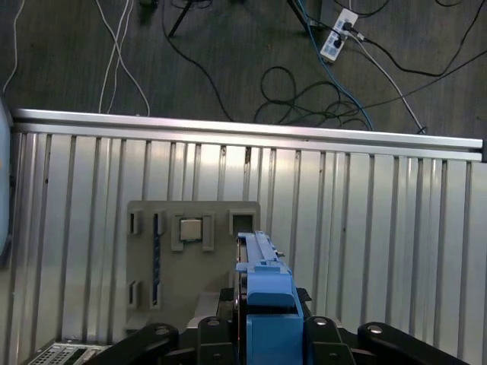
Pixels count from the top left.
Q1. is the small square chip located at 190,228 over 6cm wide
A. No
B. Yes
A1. A.

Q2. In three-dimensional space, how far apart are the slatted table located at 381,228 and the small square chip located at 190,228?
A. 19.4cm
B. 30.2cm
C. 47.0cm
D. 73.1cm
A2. B.

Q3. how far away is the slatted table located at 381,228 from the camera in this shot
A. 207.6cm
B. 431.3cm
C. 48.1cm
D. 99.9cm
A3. C.

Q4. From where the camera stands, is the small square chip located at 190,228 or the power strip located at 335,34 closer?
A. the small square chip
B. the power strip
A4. A.

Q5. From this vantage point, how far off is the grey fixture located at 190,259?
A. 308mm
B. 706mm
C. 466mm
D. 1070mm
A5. C.

